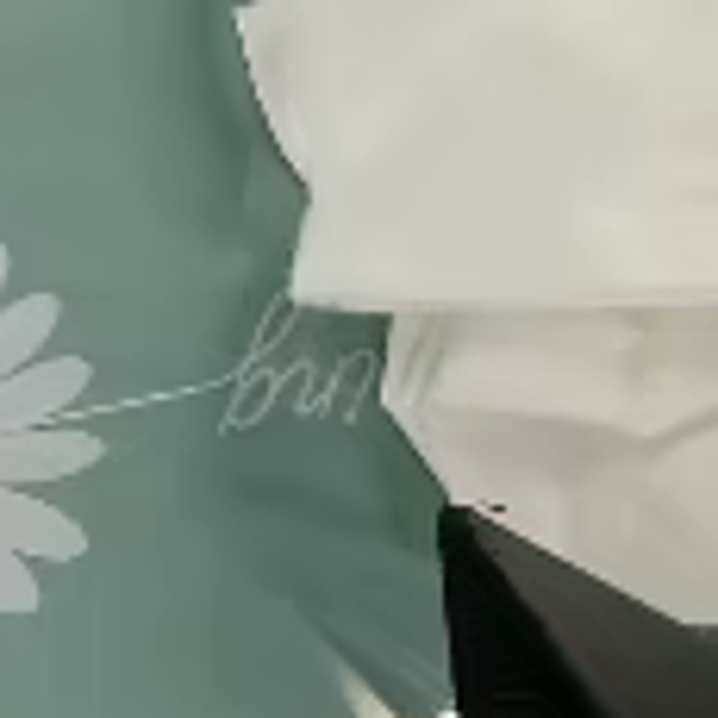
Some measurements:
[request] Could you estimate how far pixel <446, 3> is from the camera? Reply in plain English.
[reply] Roughly 41.2 centimetres.
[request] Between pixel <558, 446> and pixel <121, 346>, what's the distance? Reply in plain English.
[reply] Close to 13.5 centimetres.
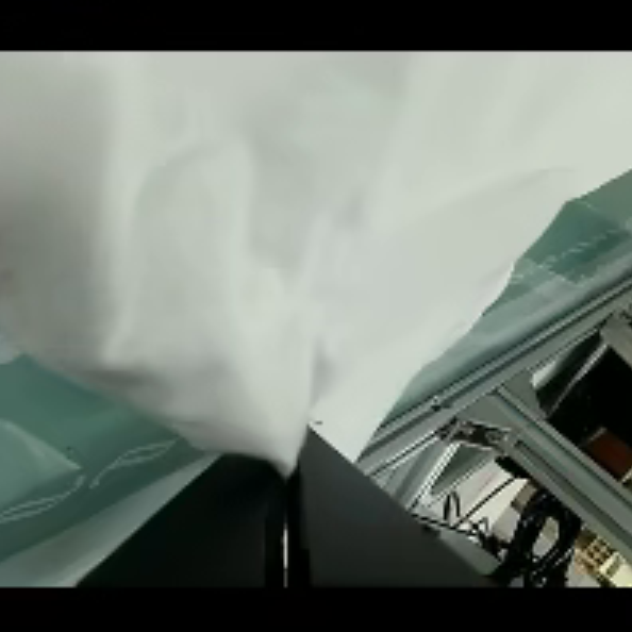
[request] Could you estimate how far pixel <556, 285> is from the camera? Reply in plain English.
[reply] Roughly 43.5 centimetres.
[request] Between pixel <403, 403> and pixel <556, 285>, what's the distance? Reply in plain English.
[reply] Close to 13.0 centimetres.
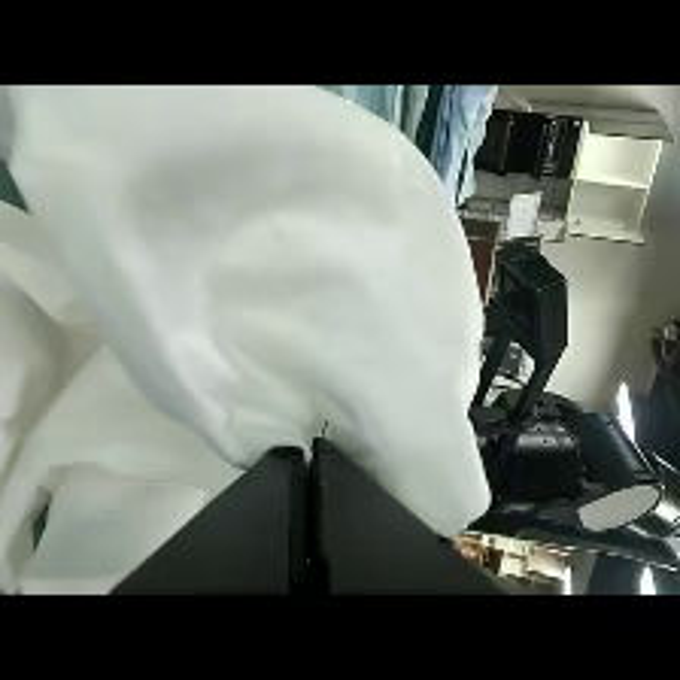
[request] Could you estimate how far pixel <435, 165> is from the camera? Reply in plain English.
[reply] Roughly 90.1 centimetres.
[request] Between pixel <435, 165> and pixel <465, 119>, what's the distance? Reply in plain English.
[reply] Close to 6.4 centimetres.
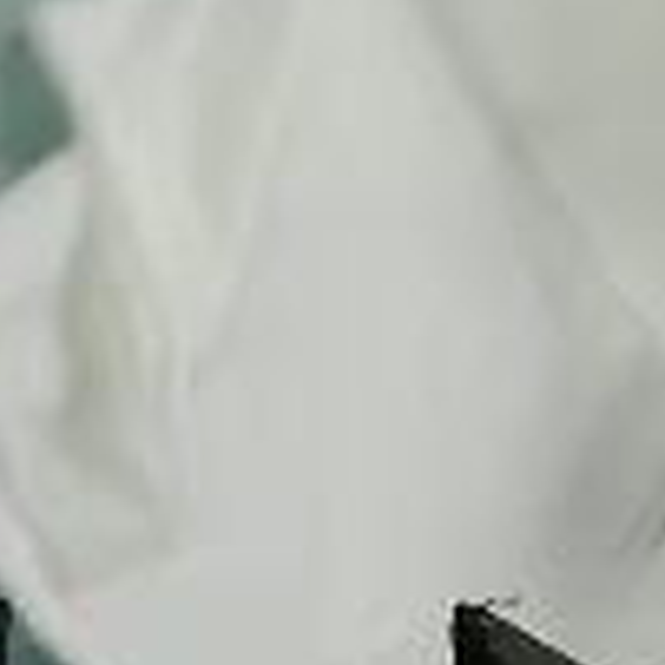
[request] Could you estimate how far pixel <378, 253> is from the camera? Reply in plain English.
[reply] Roughly 51.1 centimetres.
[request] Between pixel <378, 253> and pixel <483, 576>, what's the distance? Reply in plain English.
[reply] Close to 13.4 centimetres.
